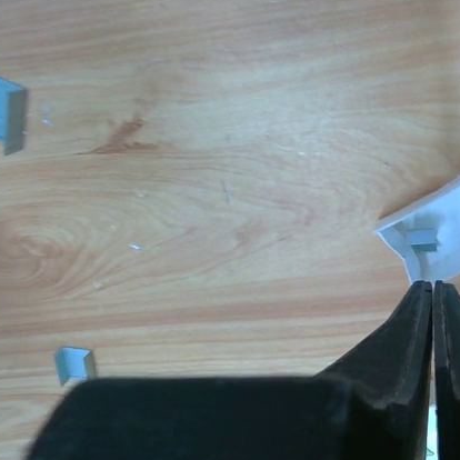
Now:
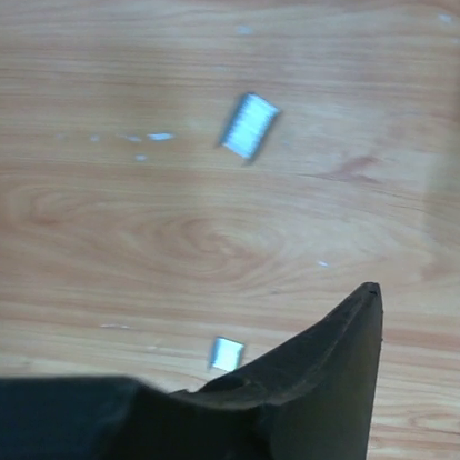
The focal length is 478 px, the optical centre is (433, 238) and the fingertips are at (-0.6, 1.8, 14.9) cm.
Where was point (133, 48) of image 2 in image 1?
out of view
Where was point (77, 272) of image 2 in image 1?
out of view
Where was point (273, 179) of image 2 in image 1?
[50, 165]
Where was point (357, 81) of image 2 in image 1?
[92, 39]
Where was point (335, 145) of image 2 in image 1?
[96, 114]
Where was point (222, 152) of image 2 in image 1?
out of view
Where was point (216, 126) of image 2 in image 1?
out of view
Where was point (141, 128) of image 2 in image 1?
out of view
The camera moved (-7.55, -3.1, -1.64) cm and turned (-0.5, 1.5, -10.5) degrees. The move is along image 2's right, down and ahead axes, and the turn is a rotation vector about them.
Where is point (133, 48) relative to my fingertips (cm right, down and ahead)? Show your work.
In image 1: out of view, so can't triangulate
Estimated depth ≈ 16.7 cm
Right of the camera = (x - centre x) · depth / focal length = (133 - 433) · 16.7 / 478 = -10.5 cm
Down from the camera = (y - centre y) · depth / focal length = (48 - 238) · 16.7 / 478 = -6.6 cm
Offset = (right, down, depth) - fingertips = (-10.5, -6.6, 16.7) - (-0.6, 1.8, 14.9) = (-9.9, -8.4, 1.8) cm
Between the fingers? no
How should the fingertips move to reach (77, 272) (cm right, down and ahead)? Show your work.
In image 1: out of view, so can't triangulate
Estimated depth ≈ 21.2 cm
Right of the camera ≈ -16.0 cm
Down from the camera ≈ 1.5 cm
Offset = (right, down, depth) - fingertips = (-16.0, 1.5, 21.2) - (-0.6, 1.8, 14.9) = (-15.4, -0.3, 6.3) cm
Between the fingers? no
